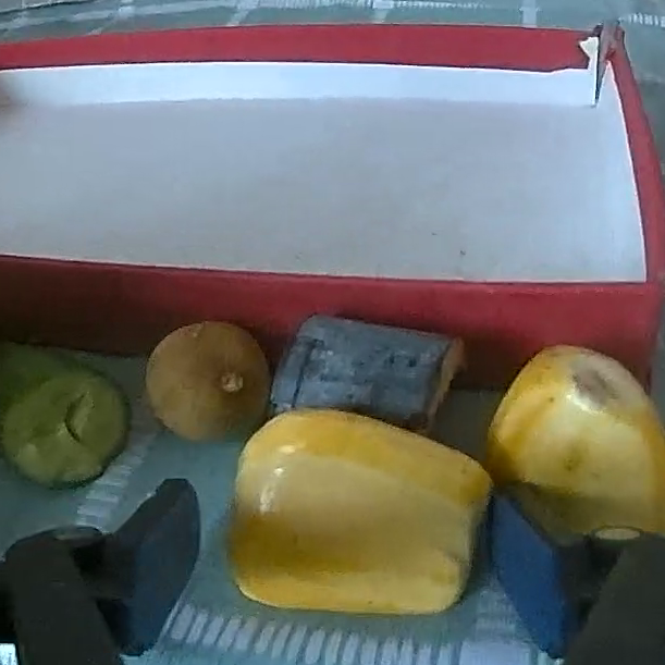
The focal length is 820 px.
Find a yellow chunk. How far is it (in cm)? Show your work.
Position in the image: (355, 514)
Edges: (234, 494), (473, 541)
Span in pixels = √((473 - 234)² + (541 - 494)²) = 244 px
Physical span ≈ 4.6 cm
Distance from the camera = focal length × physical span / span in pixels = 820 × 4.6 / 244 = 15.5 cm
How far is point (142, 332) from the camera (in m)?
0.209
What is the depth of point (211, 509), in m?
0.176
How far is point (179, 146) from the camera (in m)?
0.332
